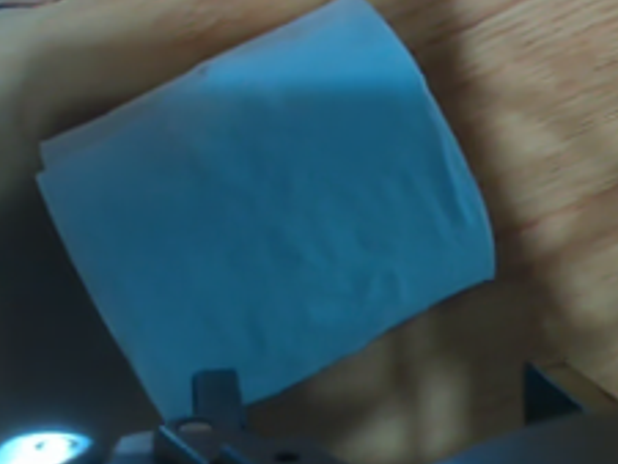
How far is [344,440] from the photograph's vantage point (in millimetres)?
464

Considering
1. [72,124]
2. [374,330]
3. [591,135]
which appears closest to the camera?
[374,330]

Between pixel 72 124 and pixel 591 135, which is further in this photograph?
pixel 591 135

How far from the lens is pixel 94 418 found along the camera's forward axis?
436 millimetres

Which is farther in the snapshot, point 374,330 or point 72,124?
point 72,124

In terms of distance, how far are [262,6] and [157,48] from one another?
0.038 m

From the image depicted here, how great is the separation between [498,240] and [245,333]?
5.65 inches

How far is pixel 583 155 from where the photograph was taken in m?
0.454

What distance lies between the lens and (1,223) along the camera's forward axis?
40.8 cm

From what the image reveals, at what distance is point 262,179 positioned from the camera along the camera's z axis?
33.6 cm

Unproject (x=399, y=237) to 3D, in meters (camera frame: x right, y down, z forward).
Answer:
(0.025, 0.001, 0.348)

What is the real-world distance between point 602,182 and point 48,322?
0.203 m

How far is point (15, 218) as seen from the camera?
0.409 meters

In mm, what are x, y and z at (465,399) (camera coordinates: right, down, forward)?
(57, 61, 471)

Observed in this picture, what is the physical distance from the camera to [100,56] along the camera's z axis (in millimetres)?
401

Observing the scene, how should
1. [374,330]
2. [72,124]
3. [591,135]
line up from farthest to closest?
[591,135] → [72,124] → [374,330]

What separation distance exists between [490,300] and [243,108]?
159 mm

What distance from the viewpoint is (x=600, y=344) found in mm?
478

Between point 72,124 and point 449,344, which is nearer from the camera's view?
point 72,124

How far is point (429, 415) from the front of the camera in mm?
470

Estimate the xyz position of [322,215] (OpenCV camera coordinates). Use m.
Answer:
(0.004, -0.005, 0.340)

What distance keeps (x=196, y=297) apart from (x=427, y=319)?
14.3 centimetres

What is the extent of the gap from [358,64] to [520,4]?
111 millimetres
